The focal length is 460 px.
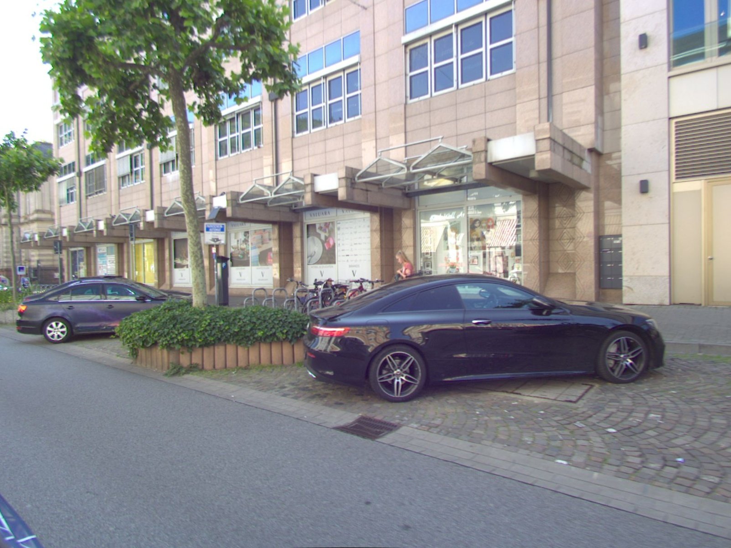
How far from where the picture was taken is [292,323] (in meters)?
7.54

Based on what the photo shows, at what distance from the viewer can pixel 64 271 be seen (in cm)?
4279

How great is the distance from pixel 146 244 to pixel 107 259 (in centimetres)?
574

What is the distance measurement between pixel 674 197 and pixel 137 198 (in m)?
26.1

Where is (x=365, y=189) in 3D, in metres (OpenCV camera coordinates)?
(0.00, -2.38, 13.19)

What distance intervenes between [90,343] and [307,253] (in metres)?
9.07

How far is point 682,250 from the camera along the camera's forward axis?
35.0ft

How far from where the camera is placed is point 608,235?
38.6ft

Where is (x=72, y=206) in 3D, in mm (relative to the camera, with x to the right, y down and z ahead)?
(-21828, -4887, 33232)

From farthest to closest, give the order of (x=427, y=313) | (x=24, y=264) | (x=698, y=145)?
1. (x=24, y=264)
2. (x=698, y=145)
3. (x=427, y=313)

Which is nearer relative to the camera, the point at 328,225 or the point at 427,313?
the point at 427,313

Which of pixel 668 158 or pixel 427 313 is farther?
pixel 668 158

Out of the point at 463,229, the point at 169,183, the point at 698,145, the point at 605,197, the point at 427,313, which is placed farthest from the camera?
the point at 169,183

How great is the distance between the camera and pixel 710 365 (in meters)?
6.23

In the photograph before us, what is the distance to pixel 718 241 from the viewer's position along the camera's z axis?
1027 cm

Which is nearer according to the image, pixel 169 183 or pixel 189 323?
pixel 189 323

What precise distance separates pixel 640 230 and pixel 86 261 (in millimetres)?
34683

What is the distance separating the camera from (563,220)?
42.1ft

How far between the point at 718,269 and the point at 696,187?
1.82 meters

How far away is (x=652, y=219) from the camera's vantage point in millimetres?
10832

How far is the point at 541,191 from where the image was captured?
12.6m

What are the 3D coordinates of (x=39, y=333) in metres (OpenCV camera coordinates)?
(-7.90, 1.40, 10.77)

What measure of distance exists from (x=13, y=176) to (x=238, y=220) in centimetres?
770
